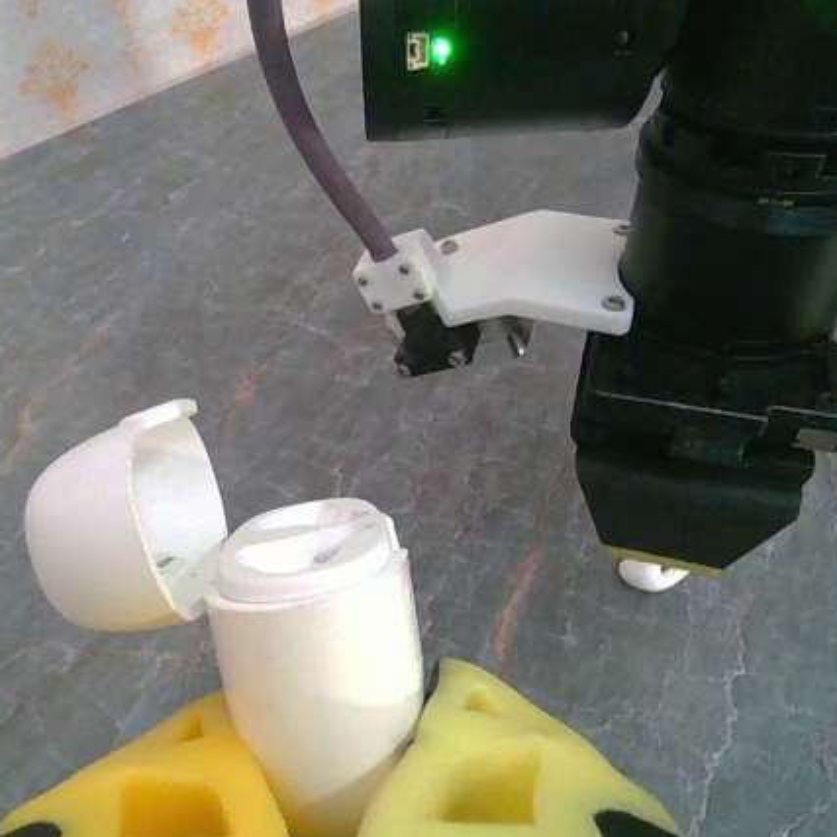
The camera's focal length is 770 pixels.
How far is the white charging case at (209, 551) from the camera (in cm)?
7.4
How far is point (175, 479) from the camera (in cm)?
9.6
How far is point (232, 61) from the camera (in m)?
0.690
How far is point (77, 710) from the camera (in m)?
0.294
